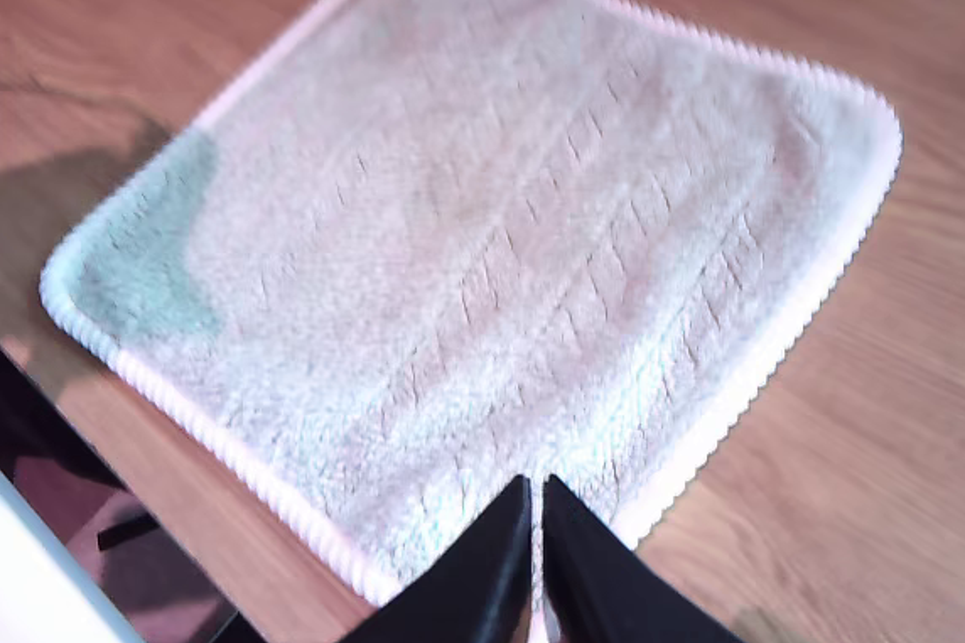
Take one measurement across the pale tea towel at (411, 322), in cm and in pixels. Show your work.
Physical span ≈ 27.1 cm
Edges: (258, 495), (679, 23)
Span in pixels = sqrt((679 - 258)^2 + (495 - 23)^2) = 632 px
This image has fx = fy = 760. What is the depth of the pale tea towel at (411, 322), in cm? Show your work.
Depth = focal length * physical span / span in pixels = 760 * 27.1 / 632 = 32.6 cm
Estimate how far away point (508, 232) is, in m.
0.308
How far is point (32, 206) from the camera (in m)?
0.358
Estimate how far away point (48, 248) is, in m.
0.345
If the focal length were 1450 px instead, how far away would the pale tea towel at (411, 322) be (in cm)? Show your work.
Depth = focal length * physical span / span in pixels = 1450 * 27.1 / 632 = 62.2 cm
